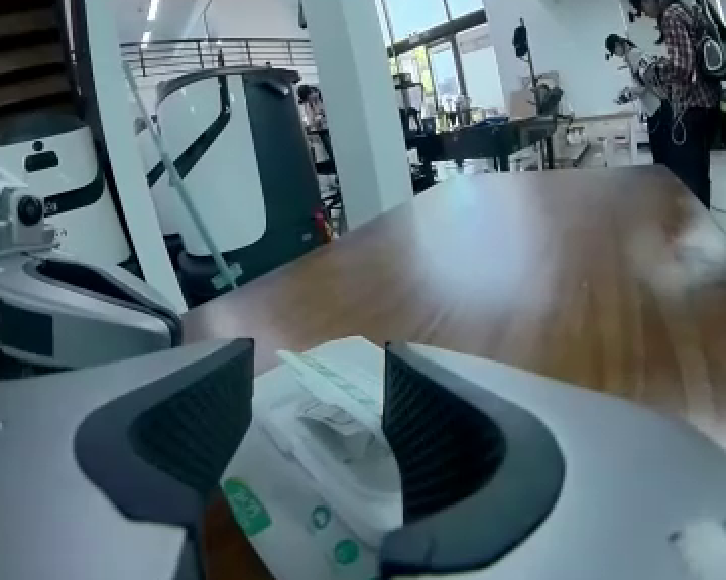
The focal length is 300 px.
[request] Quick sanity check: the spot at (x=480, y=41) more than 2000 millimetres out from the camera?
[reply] yes
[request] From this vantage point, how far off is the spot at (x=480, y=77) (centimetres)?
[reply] 499.9 centimetres or so.
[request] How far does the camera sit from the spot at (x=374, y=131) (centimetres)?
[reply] Somewhere near 103.1 centimetres.
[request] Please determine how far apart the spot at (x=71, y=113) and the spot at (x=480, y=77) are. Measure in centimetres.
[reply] Roughly 663.3 centimetres in a straight line.
